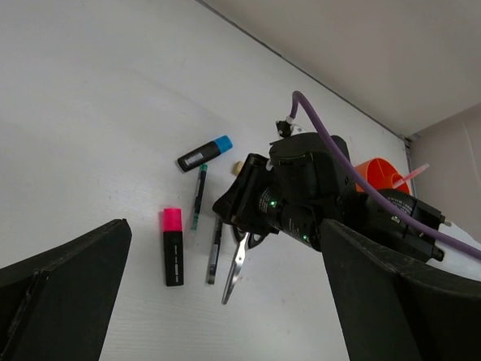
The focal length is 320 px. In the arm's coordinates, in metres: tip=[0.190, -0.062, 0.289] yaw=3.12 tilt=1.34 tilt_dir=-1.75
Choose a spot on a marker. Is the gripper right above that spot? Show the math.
Marker: at (215, 251)
Spot straight below the gripper: (100, 287)
Gap right in the image ≈ 0.152 m
Gap up in the image ≈ 0.059 m
Image right, in the arm's axes = (cos(yaw), sin(yaw)) = (cos(3.12), sin(3.12)) = (-1.000, 0.022)
Image up, in the arm's axes = (-sin(yaw), cos(yaw)) = (-0.022, -1.000)
Move = gap right * image right + gap up * image up = 0.152 * (-1.000, 0.022) + 0.059 * (-0.022, -1.000) = (-0.153, -0.056) m
Goal = tip + move = (0.190, -0.062) + (-0.153, -0.056) = (0.037, -0.118) m
Length of the move = sqrt((-0.153)^2 + (-0.056)^2) = 0.163 m
Lined up (within 0.02 m)? 0.163 >= 0.02, so no
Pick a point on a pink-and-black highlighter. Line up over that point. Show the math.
Pink-and-black highlighter: at (172, 215)
Spot straight below the gripper: (100, 287)
Gap right in the image ≈ 0.077 m
Gap up in the image ≈ 0.098 m
Image right, in the arm's axes = (cos(yaw), sin(yaw)) = (cos(3.12), sin(3.12)) = (-1.000, 0.022)
Image up, in the arm's axes = (-sin(yaw), cos(yaw)) = (-0.022, -1.000)
Move = gap right * image right + gap up * image up = 0.077 * (-1.000, 0.022) + 0.098 * (-0.022, -1.000) = (-0.079, -0.096) m
Goal = tip + move = (0.190, -0.062) + (-0.079, -0.096) = (0.111, -0.158) m
Length of the move = sqrt((-0.079)^2 + (-0.096)^2) = 0.124 m
Lined up before the move (within 0.02 m)? 0.124 >= 0.02, so no
